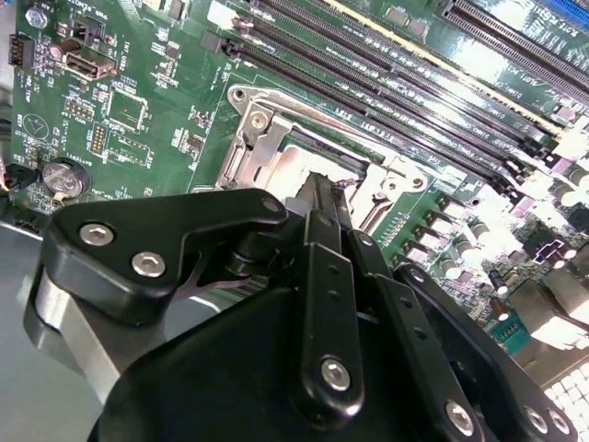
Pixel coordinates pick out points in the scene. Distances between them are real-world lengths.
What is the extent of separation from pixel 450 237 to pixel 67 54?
196mm

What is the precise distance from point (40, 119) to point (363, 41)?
154 millimetres

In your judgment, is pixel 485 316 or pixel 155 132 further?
pixel 485 316

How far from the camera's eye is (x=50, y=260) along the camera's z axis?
0.069 m

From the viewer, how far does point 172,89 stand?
16.2 centimetres

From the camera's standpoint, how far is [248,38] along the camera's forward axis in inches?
5.67

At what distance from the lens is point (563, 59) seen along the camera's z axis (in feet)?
0.461

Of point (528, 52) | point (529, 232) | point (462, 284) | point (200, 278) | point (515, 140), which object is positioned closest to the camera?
point (200, 278)

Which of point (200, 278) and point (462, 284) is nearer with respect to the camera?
point (200, 278)

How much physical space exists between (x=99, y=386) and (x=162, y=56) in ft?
0.442

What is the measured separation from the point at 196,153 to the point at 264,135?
0.037 m

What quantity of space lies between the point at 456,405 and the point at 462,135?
127 mm

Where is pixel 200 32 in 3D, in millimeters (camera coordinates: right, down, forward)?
(-38, -77, 149)

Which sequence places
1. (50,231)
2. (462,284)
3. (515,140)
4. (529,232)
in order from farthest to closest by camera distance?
(462,284) → (529,232) → (515,140) → (50,231)

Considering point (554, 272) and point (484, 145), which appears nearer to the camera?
point (484, 145)

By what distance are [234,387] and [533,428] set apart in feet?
0.213

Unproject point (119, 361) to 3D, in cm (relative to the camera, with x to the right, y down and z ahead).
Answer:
(-3.1, 2.5, 6.5)

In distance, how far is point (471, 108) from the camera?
15.6 cm

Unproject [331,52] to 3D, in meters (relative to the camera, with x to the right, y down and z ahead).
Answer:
(0.016, -0.067, 0.147)

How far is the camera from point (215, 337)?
6.8cm

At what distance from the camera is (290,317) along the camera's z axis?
8.0cm

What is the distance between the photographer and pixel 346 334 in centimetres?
7.2

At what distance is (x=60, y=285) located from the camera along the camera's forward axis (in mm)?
71
